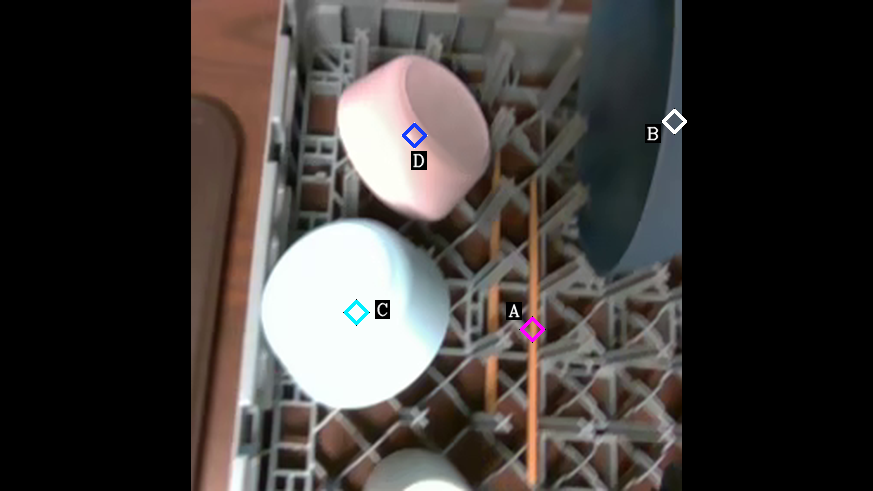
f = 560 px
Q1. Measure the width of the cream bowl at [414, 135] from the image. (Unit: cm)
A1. 10.6 centimetres

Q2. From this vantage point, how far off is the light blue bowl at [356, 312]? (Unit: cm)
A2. 31.3 centimetres

